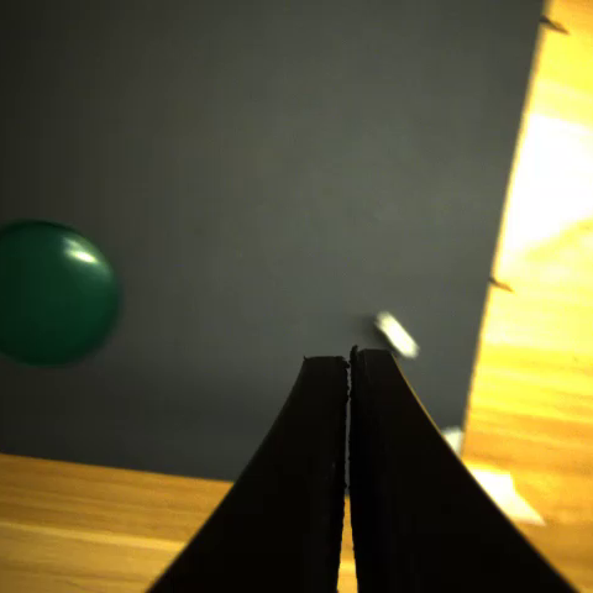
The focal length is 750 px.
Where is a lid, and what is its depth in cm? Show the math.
Location: (42, 290)
Edge pixels: (0, 227), (81, 357)
Span in the image = √((81 - 0)² + (357 - 227)²) = 153 px
Actual span ≈ 6.9 cm
Distance from the camera = focal length × actual span / span in the image = 750 × 6.9 / 153 = 33.8 cm
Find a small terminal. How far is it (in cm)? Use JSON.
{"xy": [397, 334], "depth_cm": 36.1}
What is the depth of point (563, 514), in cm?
39.2
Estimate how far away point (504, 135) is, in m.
0.37
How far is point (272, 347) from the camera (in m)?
0.36
